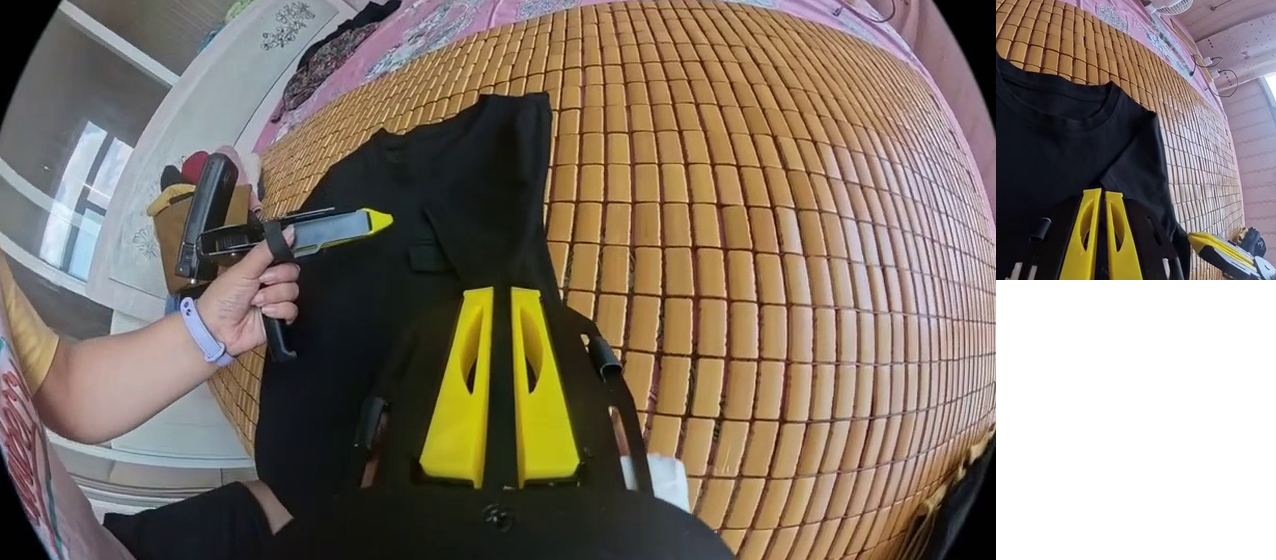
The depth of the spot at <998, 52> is 16.4 cm.
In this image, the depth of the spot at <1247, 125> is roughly 133.8 cm.
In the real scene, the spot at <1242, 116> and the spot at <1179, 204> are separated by 140.0 cm, point to point.
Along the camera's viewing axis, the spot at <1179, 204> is 32.0 cm out.
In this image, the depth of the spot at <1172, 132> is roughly 39.5 cm.
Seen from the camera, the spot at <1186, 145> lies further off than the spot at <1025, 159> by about 28.3 cm.
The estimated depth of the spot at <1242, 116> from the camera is 137.6 cm.
